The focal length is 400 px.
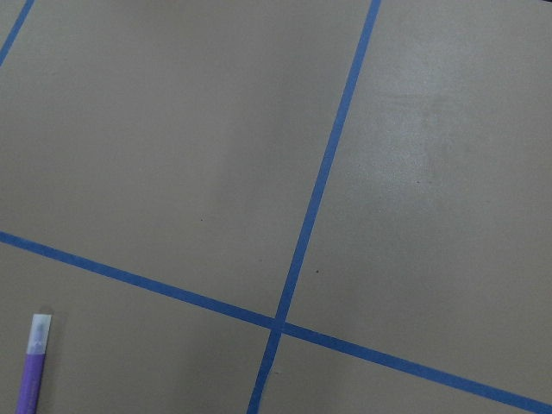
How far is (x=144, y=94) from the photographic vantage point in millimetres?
433

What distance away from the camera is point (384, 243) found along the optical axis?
1.221 feet

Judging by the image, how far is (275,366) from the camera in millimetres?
353

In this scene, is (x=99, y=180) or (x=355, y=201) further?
(x=99, y=180)

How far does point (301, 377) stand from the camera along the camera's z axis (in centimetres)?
34.9

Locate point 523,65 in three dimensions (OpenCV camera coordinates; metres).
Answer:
(0.253, -0.143, 0.405)

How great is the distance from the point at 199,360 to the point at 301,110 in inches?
10.31

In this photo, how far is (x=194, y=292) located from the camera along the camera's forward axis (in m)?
0.375

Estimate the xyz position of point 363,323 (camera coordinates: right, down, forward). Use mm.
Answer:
(78, 105, 356)

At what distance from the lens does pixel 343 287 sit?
36.5 centimetres

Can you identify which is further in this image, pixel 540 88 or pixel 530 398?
pixel 540 88

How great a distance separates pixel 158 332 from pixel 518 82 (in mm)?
430

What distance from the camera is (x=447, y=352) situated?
0.344 metres

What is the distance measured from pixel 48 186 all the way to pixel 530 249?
474 mm

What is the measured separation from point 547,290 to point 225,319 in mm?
288

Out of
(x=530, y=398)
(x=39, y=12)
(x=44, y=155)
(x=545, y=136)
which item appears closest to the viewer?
(x=530, y=398)

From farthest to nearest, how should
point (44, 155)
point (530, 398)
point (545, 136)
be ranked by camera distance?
point (44, 155) > point (545, 136) > point (530, 398)

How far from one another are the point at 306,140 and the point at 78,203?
0.243m

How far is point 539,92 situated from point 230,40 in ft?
1.065

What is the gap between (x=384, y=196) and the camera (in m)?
0.383

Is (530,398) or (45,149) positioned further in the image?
(45,149)

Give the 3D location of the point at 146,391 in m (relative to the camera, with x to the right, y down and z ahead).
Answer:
(-0.117, 0.167, 0.356)

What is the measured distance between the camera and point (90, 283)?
0.386 metres
